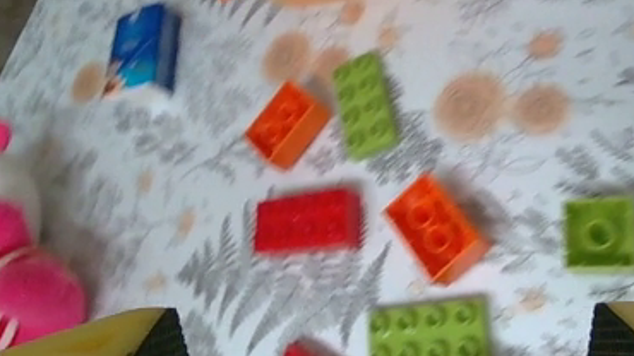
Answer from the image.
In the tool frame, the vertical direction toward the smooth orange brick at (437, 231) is down.
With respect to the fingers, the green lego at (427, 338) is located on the right.
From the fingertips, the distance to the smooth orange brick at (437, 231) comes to 251 mm.
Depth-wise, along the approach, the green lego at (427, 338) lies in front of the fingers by 175 mm.
